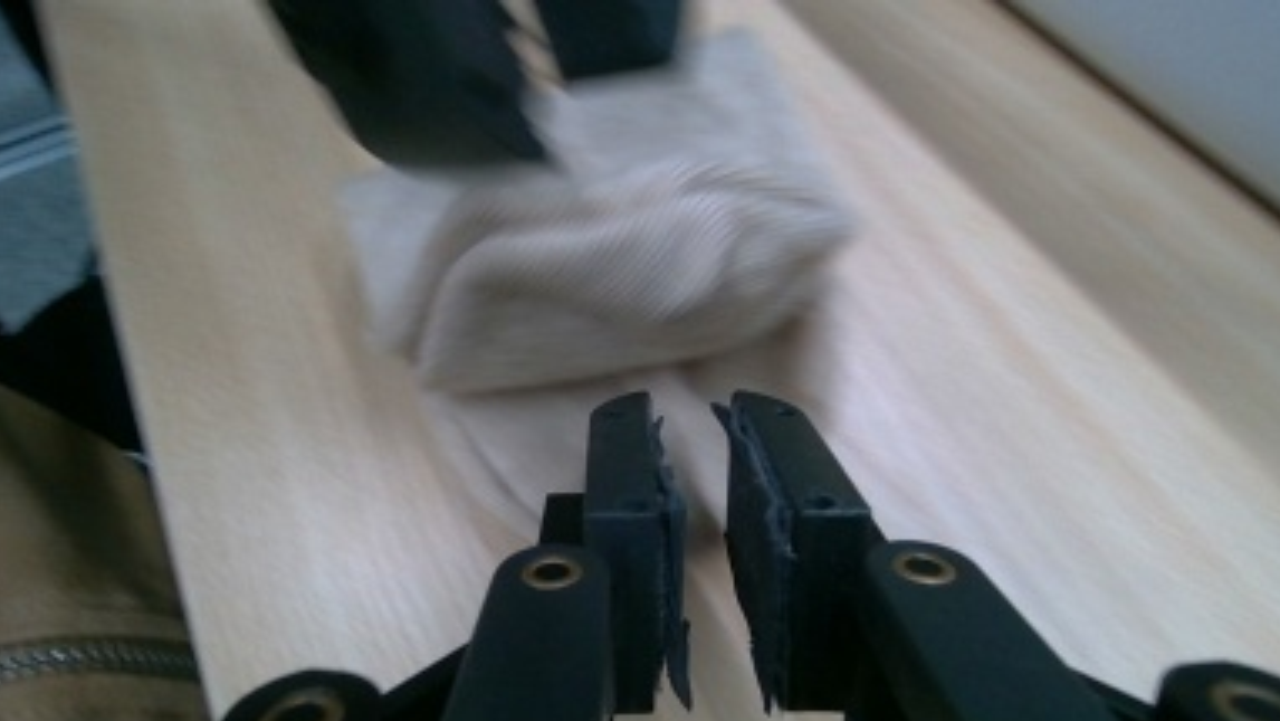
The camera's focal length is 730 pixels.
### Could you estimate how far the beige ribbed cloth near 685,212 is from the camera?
4.3 inches

